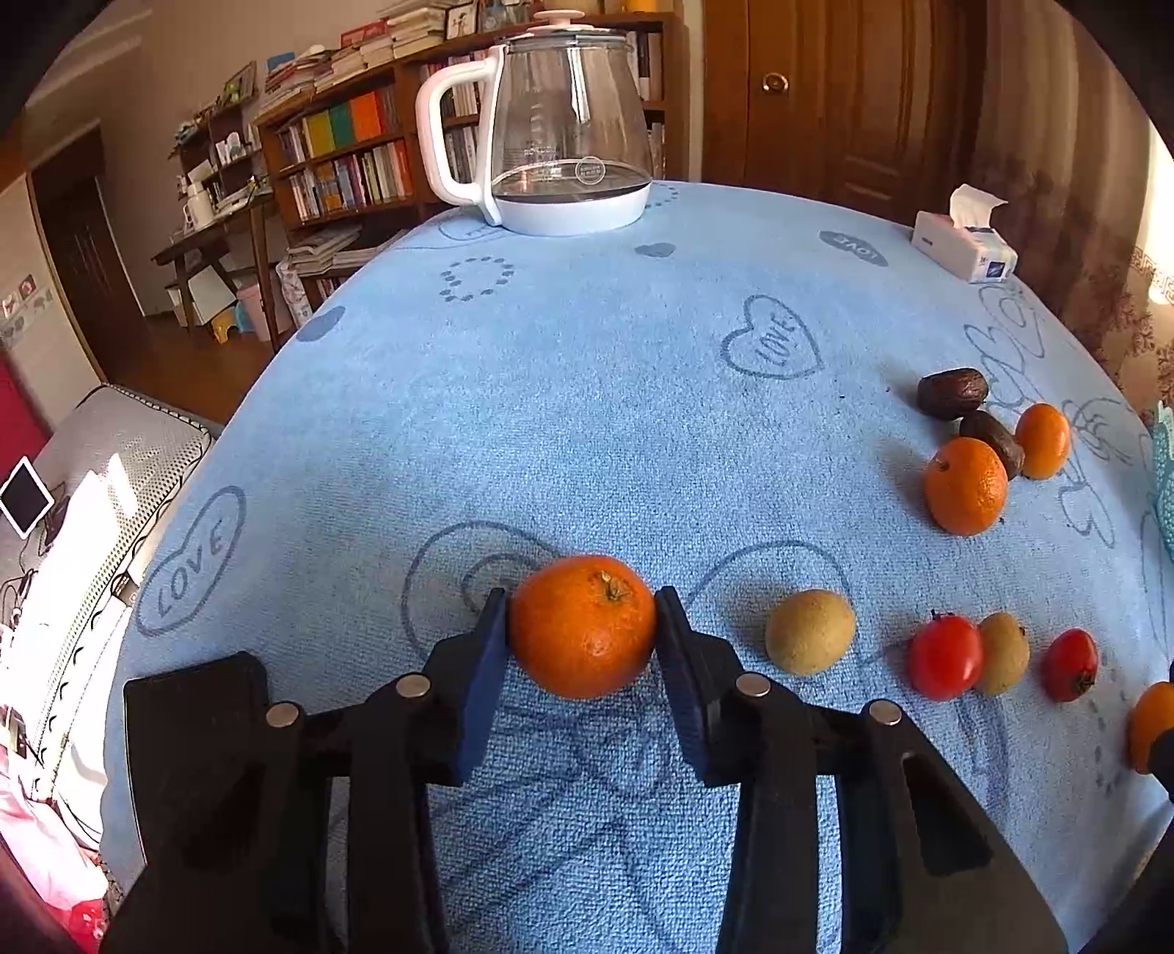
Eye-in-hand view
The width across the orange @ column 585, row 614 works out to 4cm.
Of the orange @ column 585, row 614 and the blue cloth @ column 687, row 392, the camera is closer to the orange.
